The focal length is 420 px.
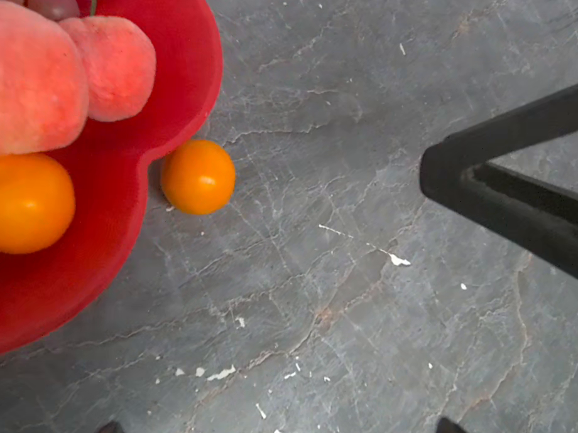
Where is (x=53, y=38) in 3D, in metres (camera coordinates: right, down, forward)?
(-0.072, -0.051, 0.125)

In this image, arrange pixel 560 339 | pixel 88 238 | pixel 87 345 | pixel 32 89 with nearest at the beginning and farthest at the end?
pixel 32 89 → pixel 88 238 → pixel 87 345 → pixel 560 339

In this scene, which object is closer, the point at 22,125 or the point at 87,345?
the point at 22,125

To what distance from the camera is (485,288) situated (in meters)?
0.292

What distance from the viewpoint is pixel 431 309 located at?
26.3 cm

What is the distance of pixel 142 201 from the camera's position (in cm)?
14.3

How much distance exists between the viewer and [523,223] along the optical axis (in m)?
0.123

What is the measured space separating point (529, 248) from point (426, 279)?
14.7 cm

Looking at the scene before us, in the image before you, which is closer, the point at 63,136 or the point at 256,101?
the point at 63,136

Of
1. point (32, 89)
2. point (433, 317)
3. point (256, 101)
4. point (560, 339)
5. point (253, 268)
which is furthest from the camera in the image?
point (560, 339)

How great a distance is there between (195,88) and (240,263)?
0.083 meters

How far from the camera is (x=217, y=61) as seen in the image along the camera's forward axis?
16.8 cm

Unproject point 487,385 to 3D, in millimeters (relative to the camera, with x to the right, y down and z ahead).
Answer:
(124, 99, 271)

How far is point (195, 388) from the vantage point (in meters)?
0.186

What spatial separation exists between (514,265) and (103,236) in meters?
0.284

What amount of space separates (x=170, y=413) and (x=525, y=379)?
9.32 inches

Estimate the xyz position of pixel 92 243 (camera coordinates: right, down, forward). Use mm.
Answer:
(-66, 8, 140)

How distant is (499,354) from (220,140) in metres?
0.221

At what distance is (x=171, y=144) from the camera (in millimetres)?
153

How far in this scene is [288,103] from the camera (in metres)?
0.246

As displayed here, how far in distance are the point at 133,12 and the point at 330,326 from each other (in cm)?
17.1

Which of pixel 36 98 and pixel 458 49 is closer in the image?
pixel 36 98

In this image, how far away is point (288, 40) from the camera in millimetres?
258
